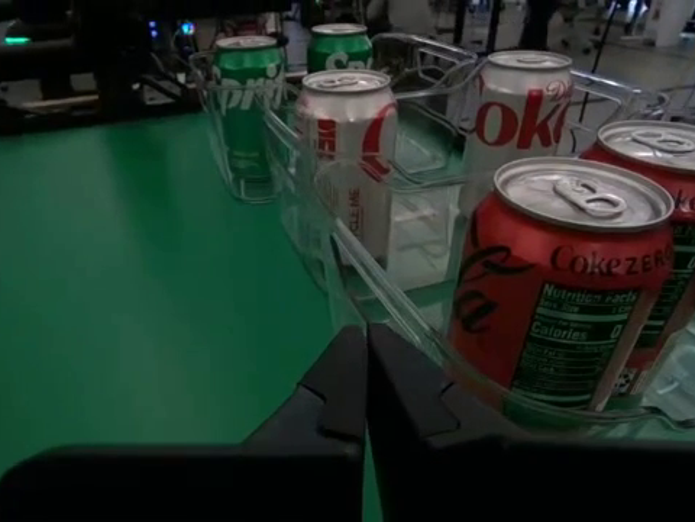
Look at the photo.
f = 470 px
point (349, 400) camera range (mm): 69
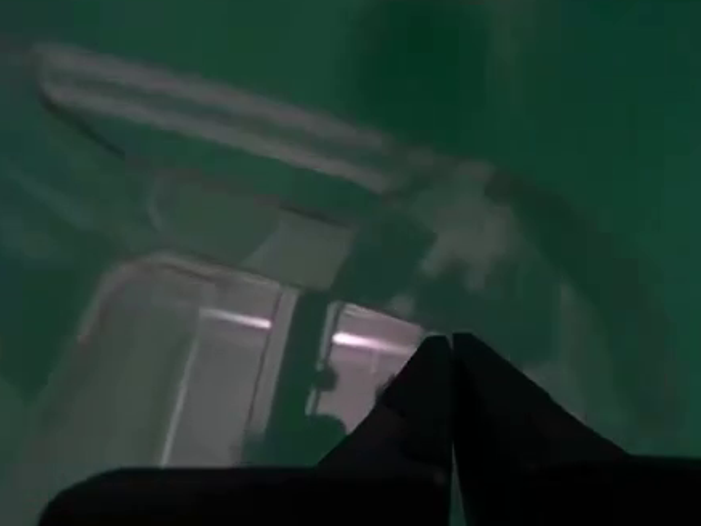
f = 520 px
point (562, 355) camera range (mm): 172
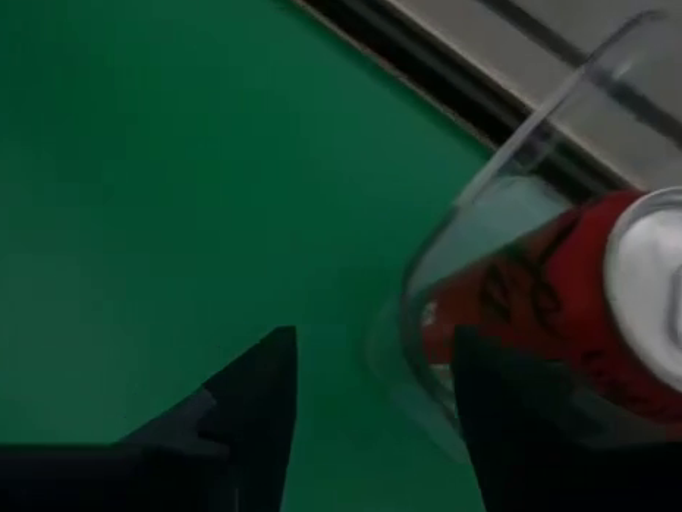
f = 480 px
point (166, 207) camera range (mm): 228
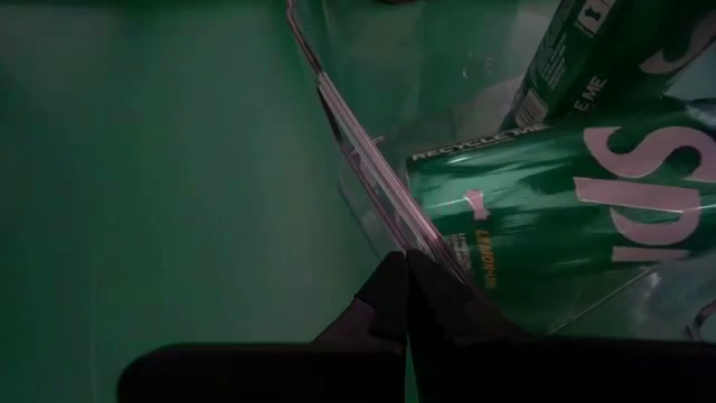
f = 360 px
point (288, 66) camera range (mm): 257
